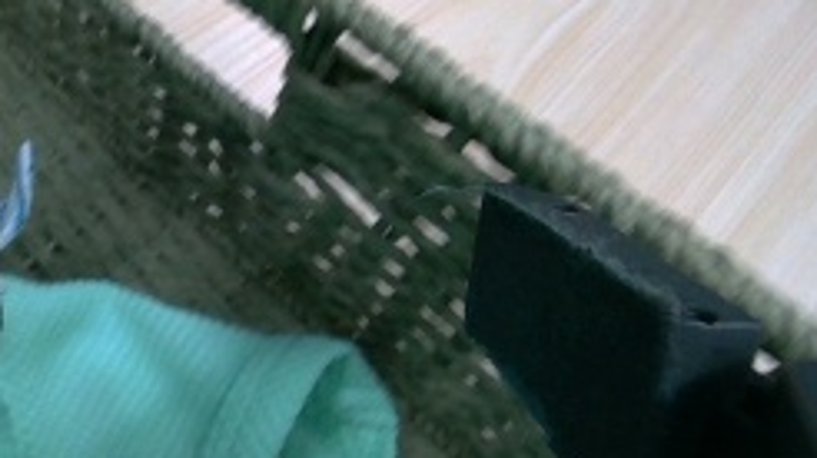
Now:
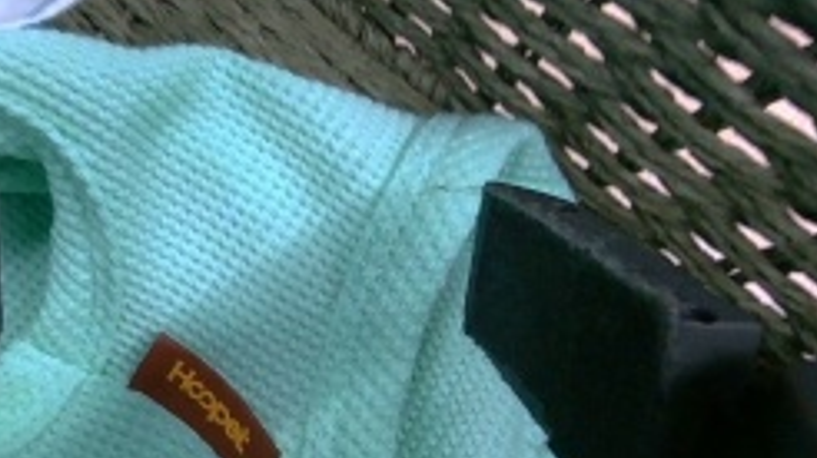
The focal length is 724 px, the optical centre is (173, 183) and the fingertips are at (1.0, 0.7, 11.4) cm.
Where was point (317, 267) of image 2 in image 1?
[178, 457]
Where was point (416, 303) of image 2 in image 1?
out of view
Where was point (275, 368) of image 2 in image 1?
out of view
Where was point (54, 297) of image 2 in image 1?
out of view
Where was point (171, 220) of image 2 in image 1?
[66, 419]
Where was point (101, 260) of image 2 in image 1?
[9, 452]
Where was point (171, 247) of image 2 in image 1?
[65, 441]
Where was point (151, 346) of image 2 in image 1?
out of view
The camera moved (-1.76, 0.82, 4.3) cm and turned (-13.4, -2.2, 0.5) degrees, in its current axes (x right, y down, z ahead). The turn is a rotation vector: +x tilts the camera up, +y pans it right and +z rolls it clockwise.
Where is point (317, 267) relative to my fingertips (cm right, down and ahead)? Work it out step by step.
Match in image 1: (178, 457)
Lens distortion: small
With the camera's turn undone = (178, 457) rotated by (13.4, 2.2, -0.5) degrees = (206, 276)
Shift in x = 206 - 317 = -111 px
Pixels from centre = 206 - 173 = 33 px
Depth = (focal length * move right - pixels from centre * move ahead) / shift = (724 * (-1.76) - 33 * 4.3) / (-111) = (-1274.24 - 141.9) / (-111) = -1416.14 / (-111) = 12.8 cm
Right of the camera = (x - centre x) * depth / focal length = (317 - 173) * 12.8 / 724 = 2.5 cm
Down from the camera = (y - centre y) * depth / focal length = (267 - 183) * 12.8 / 724 = 1.5 cm
Offset = (right, down, depth) - fingertips = (2.5, 1.5, 12.8) - (1.0, 0.7, 11.4) = (1.5, 0.8, 1.4) cm
Between the fingers? maybe
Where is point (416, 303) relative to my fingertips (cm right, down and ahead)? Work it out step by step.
Match in image 1: out of view, so can't triangulate
Depth: about 12.8 cm
Right of the camera = (x - centre x) * depth / focal length = (416 - 173) * 12.8 / 724 = 4.3 cm
Down from the camera = (y - centre y) * depth / focal length = (303 - 183) * 12.8 / 724 = 2.1 cm
Offset = (right, down, depth) - fingertips = (4.3, 2.1, 12.8) - (1.0, 0.7, 11.4) = (3.3, 1.4, 1.4) cm
Between the fingers? maybe
